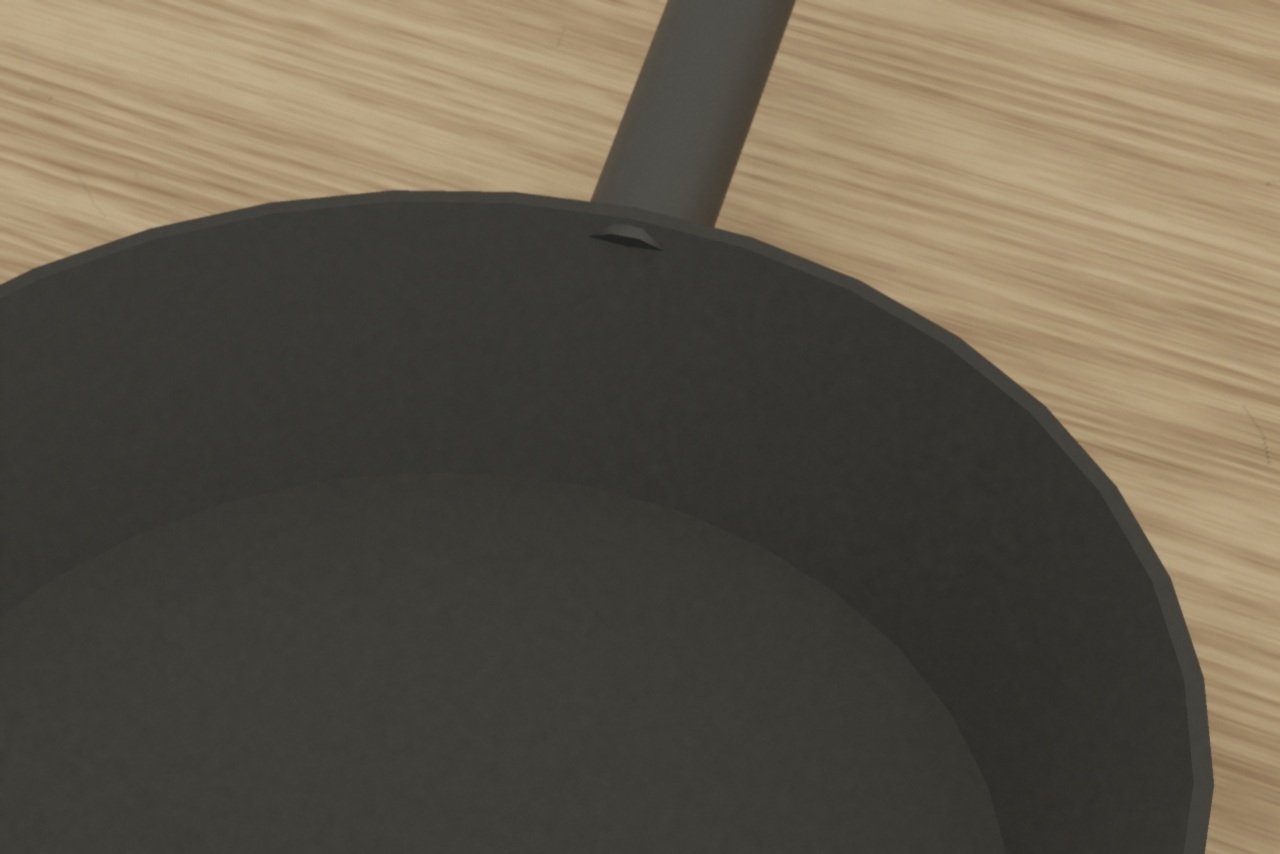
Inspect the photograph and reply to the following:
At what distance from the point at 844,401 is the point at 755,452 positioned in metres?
0.020

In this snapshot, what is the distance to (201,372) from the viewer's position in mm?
661

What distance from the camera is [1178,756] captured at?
22.52 inches

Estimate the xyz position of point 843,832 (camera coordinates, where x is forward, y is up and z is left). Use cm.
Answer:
(61.2, -6.4, -3.2)

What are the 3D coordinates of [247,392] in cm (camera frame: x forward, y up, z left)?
(66.3, 0.6, 6.7)

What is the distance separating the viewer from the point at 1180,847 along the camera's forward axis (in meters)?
0.557

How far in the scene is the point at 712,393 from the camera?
0.658 meters

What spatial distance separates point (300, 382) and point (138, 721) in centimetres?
6.9

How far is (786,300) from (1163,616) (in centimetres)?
9.5

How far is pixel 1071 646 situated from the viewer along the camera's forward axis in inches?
23.92

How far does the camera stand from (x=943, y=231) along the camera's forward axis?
0.721m

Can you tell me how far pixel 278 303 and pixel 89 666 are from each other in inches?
2.78

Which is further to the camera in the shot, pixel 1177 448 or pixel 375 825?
pixel 1177 448

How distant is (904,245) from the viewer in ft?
2.358

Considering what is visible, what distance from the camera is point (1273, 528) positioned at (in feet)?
2.182

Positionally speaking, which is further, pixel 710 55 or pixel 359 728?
pixel 710 55

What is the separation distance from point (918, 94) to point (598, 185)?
0.342 feet

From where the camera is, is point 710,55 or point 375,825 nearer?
point 375,825

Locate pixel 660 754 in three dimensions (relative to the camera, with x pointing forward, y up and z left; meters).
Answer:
(0.624, -0.053, -0.003)

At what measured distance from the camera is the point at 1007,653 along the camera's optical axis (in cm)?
62.0

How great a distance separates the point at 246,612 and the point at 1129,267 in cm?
17.9
